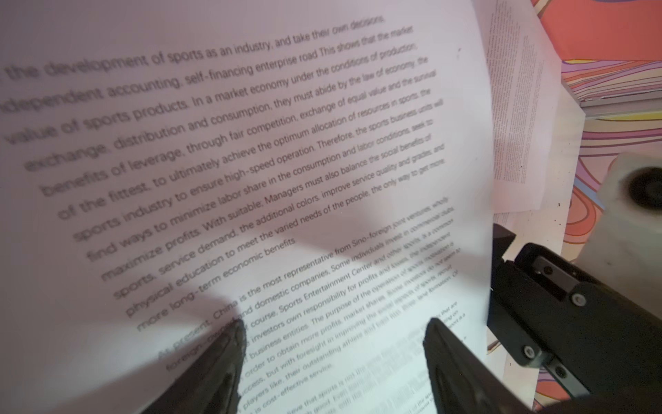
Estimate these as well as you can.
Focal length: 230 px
### What is the depth value of the spot at column 438, row 40?
[a] 51 cm [b] 12 cm [c] 105 cm [d] 24 cm
b

### I need to know which is nearer the camera, the spot at column 456, row 328 or the spot at column 213, row 82.
[a] the spot at column 213, row 82 [b] the spot at column 456, row 328
a

### Where along the depth axis is the spot at column 523, row 100, counting from the camera?
[a] 37 cm [b] 27 cm
b

### Which object lies further away from the lens, the spot at column 467, row 331 or the spot at column 519, row 25?
[a] the spot at column 519, row 25 [b] the spot at column 467, row 331
a

### Let me know the depth of the spot at column 395, row 148.
[a] 25 cm [b] 12 cm [c] 52 cm
b

